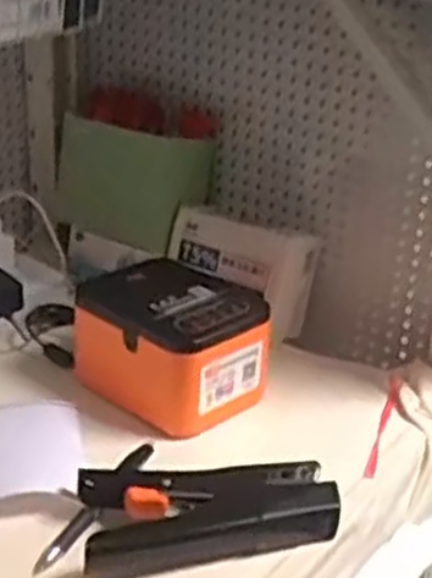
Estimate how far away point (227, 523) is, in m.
0.618
